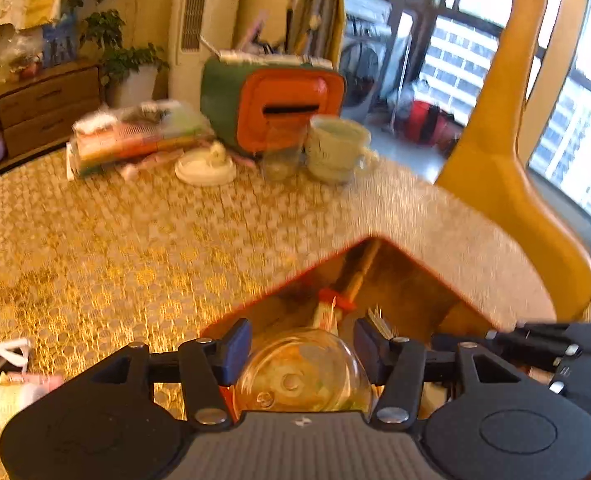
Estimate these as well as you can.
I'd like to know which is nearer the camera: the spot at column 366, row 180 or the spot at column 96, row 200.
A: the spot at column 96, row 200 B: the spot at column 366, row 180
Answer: A
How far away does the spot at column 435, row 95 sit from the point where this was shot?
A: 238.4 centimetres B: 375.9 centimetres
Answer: A
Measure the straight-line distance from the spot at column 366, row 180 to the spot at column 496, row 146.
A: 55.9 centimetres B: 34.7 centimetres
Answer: A
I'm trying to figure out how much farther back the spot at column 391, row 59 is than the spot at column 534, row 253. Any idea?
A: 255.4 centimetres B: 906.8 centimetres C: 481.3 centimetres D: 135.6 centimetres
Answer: D
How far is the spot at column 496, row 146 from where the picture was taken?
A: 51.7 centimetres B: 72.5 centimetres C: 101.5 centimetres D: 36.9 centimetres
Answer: B
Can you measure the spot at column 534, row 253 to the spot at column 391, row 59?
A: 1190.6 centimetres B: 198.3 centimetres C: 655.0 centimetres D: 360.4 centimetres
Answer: B
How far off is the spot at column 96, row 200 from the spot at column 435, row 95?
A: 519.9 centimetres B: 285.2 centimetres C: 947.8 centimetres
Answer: B
